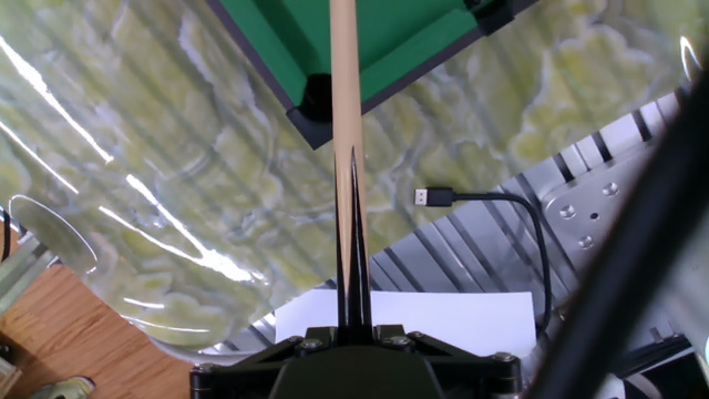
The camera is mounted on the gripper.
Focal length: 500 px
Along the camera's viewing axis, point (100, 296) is 22.4 inches out.
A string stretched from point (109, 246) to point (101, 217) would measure 1.4 inches.
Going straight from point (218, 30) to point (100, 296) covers 13.1 inches.
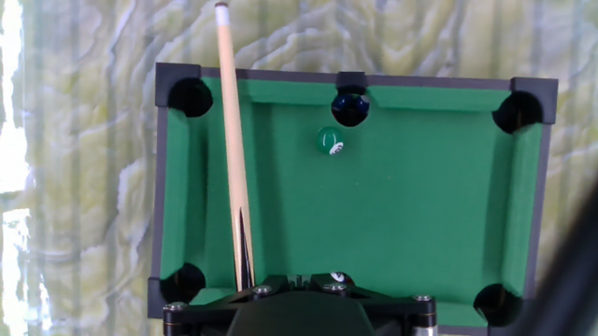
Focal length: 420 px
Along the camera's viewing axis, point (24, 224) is 18.5 inches out.
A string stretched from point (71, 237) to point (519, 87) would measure 18.8 inches.
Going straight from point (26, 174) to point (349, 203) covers 14.0 inches.
